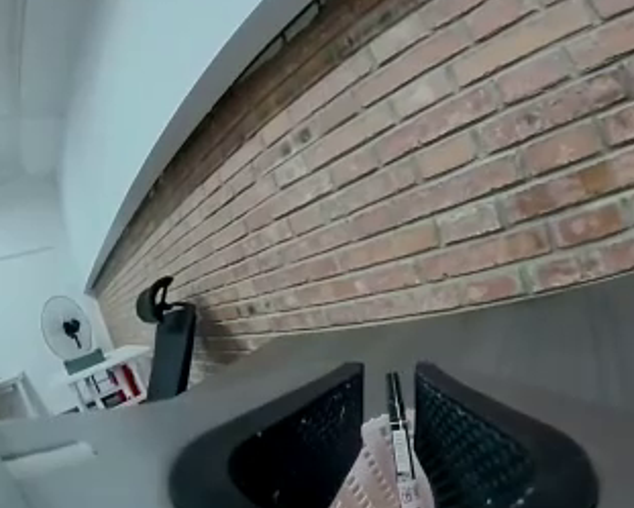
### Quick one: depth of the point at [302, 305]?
32.0 inches.

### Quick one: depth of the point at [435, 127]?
18.0 inches.

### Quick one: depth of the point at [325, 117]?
24.0 inches.

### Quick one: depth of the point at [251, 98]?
29.7 inches.

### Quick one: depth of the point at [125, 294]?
89.4 inches.

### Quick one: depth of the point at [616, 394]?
6.9 inches.

